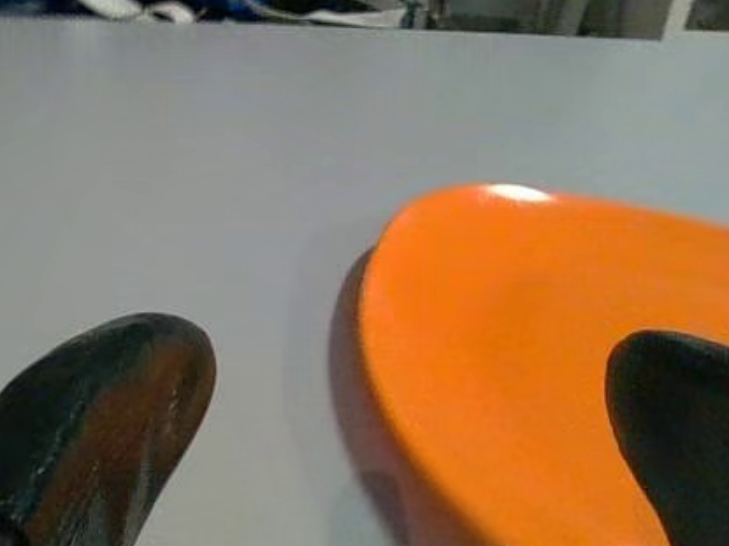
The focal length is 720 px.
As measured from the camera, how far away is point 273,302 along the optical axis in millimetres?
241

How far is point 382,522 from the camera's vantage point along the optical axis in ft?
0.541

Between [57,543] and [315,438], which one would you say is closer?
[57,543]

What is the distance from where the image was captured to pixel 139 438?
8.0 centimetres

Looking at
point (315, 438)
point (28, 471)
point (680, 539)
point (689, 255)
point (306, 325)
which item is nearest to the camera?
point (28, 471)

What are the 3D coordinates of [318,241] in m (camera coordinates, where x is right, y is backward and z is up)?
(-0.018, -0.285, 0.013)

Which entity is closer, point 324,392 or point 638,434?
point 638,434

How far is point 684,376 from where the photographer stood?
8.6 cm

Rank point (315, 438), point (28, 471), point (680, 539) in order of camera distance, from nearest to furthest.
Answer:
point (28, 471), point (680, 539), point (315, 438)

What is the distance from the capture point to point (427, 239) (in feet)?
0.901

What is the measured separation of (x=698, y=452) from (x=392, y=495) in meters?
0.100

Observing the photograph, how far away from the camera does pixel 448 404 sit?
0.196 metres

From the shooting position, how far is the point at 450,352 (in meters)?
0.222

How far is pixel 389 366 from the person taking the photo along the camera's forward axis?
202 mm

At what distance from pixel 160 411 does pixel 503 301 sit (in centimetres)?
18.5

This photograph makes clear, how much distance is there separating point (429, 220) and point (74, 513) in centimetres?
23.1

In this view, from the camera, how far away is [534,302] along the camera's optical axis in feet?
0.849

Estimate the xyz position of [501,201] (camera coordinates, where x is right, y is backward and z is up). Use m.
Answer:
(0.059, -0.309, 0.031)

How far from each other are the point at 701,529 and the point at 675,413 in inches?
0.54

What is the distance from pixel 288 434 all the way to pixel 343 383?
2.7 cm

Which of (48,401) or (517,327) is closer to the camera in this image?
(48,401)

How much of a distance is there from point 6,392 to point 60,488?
0.050ft

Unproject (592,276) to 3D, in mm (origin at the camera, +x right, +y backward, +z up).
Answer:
(89, -279, -1)
